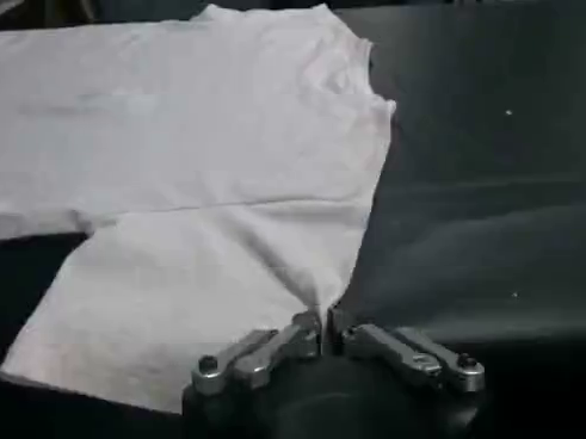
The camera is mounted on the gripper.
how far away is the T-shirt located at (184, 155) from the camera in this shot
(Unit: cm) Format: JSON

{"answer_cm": 33.5}

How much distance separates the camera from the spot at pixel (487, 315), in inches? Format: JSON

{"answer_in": 8.8}

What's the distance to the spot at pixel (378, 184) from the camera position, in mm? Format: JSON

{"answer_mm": 317}

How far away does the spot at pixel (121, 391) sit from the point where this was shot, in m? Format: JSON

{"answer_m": 0.190}

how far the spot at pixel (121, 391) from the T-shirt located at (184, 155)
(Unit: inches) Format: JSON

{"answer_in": 7.9}

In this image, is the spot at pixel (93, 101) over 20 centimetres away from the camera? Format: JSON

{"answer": true}

